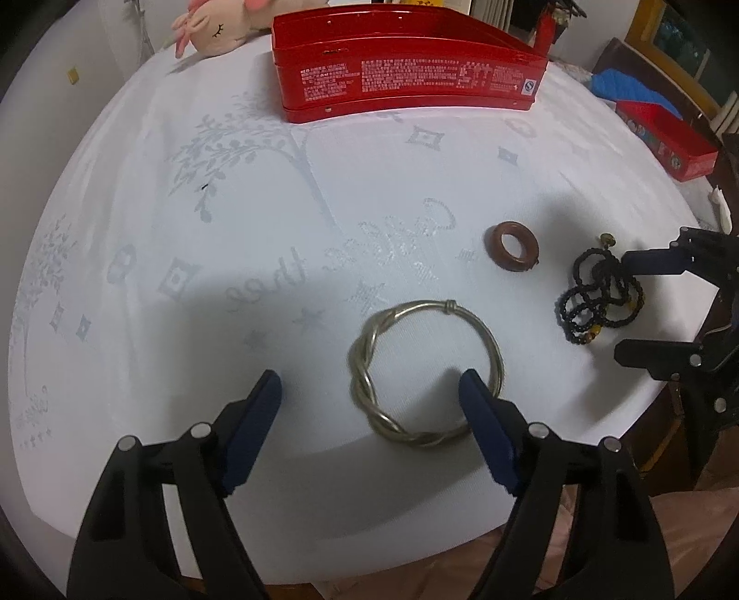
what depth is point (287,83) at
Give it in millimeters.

152 mm.

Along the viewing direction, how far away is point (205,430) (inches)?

2.7 in.

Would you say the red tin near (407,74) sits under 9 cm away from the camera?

No.

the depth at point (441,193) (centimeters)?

15.7 cm.

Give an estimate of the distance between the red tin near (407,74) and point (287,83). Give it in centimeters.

9.1 cm.

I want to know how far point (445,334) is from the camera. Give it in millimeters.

126 mm.

